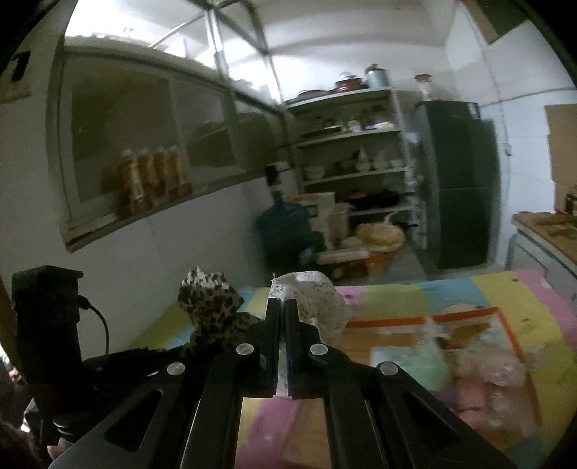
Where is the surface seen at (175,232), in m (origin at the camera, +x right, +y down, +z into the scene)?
(-0.337, -0.041, 0.631)

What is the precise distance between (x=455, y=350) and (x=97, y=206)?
806 mm

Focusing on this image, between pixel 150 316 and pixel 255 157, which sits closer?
pixel 150 316

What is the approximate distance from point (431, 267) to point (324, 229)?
1.22m

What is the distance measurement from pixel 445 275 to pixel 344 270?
127.7 cm

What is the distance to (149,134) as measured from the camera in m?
0.61

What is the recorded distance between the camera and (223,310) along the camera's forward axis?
6.76 inches

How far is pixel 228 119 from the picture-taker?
1144mm

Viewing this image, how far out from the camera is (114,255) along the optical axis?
1.391 ft

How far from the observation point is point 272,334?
9.2 cm

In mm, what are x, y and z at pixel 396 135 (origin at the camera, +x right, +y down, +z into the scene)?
(1080, -1063, 1753)

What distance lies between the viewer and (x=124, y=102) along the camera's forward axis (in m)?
0.47

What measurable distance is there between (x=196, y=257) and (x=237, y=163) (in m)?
0.71

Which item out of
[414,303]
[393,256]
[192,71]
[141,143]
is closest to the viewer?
[414,303]

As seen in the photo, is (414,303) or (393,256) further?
(393,256)

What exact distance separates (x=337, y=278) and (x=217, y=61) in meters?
1.51

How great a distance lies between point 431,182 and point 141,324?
211.1cm

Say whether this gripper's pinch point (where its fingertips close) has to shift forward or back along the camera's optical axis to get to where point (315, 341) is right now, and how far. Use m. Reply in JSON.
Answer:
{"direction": "back", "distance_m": 0.042}

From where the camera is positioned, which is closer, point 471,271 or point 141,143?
point 141,143

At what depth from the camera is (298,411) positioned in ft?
0.72

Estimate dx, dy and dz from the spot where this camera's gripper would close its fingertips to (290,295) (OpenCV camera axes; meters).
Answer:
(0.002, -0.007, 0.001)

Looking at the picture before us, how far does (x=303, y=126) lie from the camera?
80.44 inches

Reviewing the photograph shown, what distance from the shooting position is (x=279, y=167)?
1.60 meters

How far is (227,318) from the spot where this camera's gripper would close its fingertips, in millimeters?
67

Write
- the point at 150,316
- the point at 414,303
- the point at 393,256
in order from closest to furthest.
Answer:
the point at 414,303 < the point at 150,316 < the point at 393,256

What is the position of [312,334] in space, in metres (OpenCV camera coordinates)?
(0.012, 0.039, 0.093)

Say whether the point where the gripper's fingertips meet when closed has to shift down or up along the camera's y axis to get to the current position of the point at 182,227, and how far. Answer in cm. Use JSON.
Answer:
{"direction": "up", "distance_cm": 9.5}
